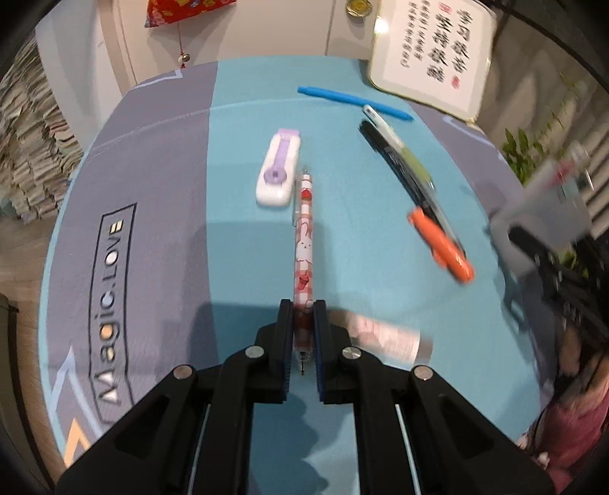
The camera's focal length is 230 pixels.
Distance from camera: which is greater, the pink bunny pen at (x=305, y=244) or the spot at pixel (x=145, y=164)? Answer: The spot at pixel (x=145, y=164), I'd say.
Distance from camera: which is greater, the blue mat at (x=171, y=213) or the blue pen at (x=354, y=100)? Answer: The blue pen, I'd say.
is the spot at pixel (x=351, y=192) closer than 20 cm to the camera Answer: Yes
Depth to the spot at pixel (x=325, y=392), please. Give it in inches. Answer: That's 2.6 in.
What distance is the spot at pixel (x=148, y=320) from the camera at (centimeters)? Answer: Depth: 11.4 cm.
